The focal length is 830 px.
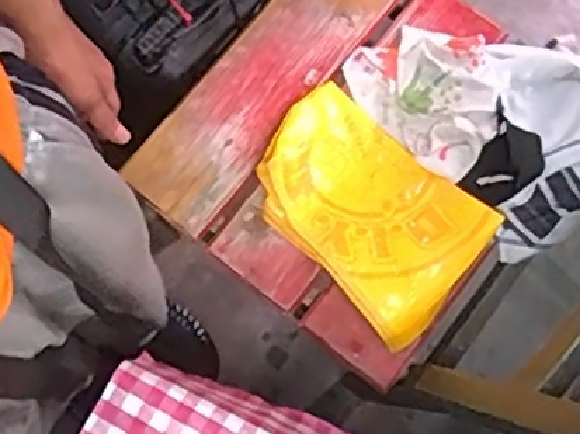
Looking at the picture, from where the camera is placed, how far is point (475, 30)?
3.022ft

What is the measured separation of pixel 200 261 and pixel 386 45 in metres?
0.510

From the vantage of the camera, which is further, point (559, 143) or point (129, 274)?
point (559, 143)

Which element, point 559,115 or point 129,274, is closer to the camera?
point 129,274

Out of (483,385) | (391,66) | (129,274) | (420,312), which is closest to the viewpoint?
(129,274)

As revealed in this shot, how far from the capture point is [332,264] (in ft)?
2.699

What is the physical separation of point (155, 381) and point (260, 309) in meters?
0.671

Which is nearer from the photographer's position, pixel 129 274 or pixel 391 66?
pixel 129 274

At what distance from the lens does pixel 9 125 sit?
1.400 feet

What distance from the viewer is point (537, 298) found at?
128.6 cm

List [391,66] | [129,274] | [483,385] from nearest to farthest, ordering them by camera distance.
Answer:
[129,274]
[483,385]
[391,66]

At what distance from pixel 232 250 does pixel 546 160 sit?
1.114 ft

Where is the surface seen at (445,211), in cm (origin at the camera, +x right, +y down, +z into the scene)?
(15.9, -0.6, 83.9)

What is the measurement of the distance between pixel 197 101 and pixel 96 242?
412 millimetres

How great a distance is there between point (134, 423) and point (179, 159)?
1.198 ft

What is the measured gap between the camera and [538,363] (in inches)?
26.65

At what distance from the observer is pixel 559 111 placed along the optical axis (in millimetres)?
871

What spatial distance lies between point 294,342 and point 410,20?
21.60 inches

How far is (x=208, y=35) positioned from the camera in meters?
0.911

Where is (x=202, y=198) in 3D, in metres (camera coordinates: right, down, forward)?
(-0.092, -0.019, 0.876)

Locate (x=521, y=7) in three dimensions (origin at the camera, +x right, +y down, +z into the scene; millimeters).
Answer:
(399, -360, 1405)

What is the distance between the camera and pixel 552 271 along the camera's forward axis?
1280 millimetres

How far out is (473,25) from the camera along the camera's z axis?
92.4 cm
